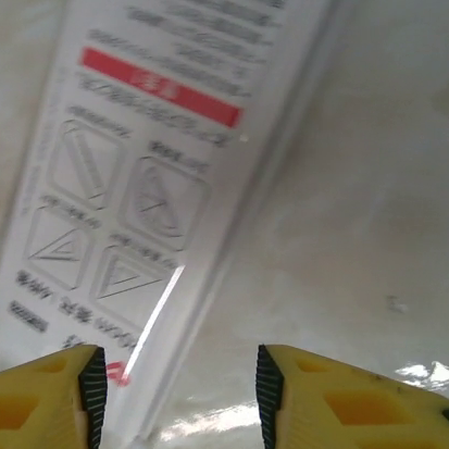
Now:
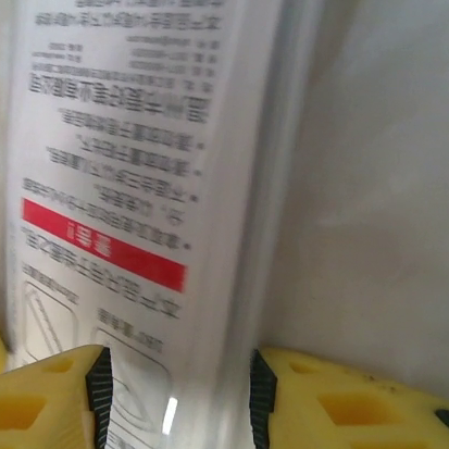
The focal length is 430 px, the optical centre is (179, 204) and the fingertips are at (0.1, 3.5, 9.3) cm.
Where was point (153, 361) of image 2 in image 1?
[196, 179]
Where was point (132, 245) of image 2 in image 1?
[197, 91]
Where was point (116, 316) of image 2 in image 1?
[168, 147]
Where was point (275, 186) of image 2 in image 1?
[317, 63]
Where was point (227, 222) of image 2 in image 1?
[278, 82]
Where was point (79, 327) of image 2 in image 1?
[126, 157]
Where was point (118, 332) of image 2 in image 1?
[168, 159]
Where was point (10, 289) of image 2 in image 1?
[43, 127]
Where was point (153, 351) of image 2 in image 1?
[198, 172]
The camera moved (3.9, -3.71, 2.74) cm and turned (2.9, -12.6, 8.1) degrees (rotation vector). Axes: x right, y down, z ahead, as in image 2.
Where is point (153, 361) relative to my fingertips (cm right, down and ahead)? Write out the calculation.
In image 1: (196, 179)
Lens distortion: small
With the camera's turn undone = (196, 179) rotated by (-2.9, 12.6, -8.1) degrees = (290, 191)
Shift in y = 191 − 361 = -170 px
Pixels from centre = 191 − 204 = -13 px
Depth = (focal length × move down − pixels from centre × move ahead) / shift = (430 × (-3.71) − (-13) × 2.74) / (-170) = (-1595.3 − (-35.62)) / (-170) = -1559.68 / (-170) = 9.2 cm
Right of the camera = (x − centre x) × depth / focal length = (153 − 179) × 9.2 / 430 = -0.6 cm
Down from the camera = (y − centre y) × depth / focal length = (361 − 204) × 9.2 / 430 = 3.4 cm
From the fingertips = (right, down, depth) − fingertips = (-0.6, 3.4, 9.2) − (0.1, 3.5, 9.3) = (-0.7, -0.1, -0.1) cm
Would the fingertips close on that exact spot? yes
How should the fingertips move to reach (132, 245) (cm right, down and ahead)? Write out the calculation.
In image 1: (197, 91)
Lens distortion: small
With the camera's turn undone = (197, 91) rotated by (-2.9, 12.6, -8.1) degrees = (278, 103)
Shift in x = 278 − 132 = 146 px
Pixels from centre = 278 − 179 = 99 px
Depth = (focal length × move right − pixels from centre × move ahead) / shift = (430 × 3.9 − 99 × 2.74) / 146 = (1677 − 271.26) / 146 = 1405.74 / 146 = 9.6 cm
Right of the camera = (x − centre x) × depth / focal length = (132 − 179) × 9.6 / 430 = -1.0 cm
Down from the camera = (y − centre y) × depth / focal length = (245 − 204) × 9.6 / 430 = 0.9 cm
From the fingertips = (right, down, depth) − fingertips = (-1.0, 0.9, 9.6) − (0.1, 3.5, 9.3) = (-1.1, -2.6, 0.3) cm
Would the fingertips close on that exact spot? no
